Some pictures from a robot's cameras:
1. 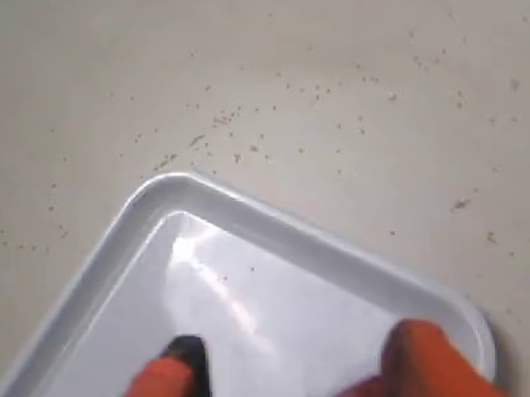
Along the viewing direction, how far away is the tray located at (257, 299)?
From the viewpoint of this photo, the tray located at (257, 299) is 30.0 centimeters away.

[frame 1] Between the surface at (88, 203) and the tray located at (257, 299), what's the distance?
The surface at (88, 203) and the tray located at (257, 299) are 12.6 centimeters apart.

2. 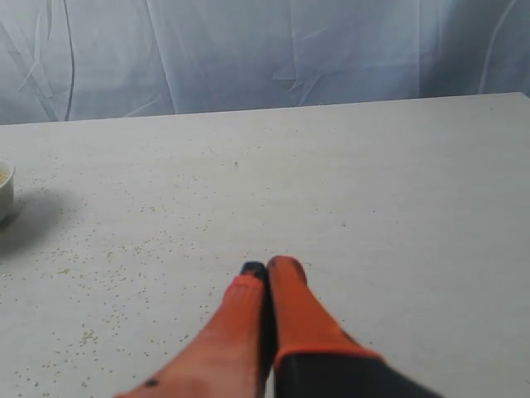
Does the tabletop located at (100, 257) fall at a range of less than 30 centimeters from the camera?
no

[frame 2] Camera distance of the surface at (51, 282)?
Relative to the camera, the surface at (51, 282) sits at a depth of 38.3 centimeters.

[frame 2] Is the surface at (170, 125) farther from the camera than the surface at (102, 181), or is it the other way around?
Comparing the surface at (102, 181) and the surface at (170, 125), the more distant object is the surface at (170, 125).

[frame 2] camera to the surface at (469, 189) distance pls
The surface at (469, 189) appears at a camera distance of 44.7 centimeters.

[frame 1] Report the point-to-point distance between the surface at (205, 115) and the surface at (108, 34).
Measured in 3D, the distance from the surface at (205, 115) to the surface at (108, 34) is 11.1 centimeters.

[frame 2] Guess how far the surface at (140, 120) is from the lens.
The surface at (140, 120) lies at roughly 68.6 centimeters from the camera.

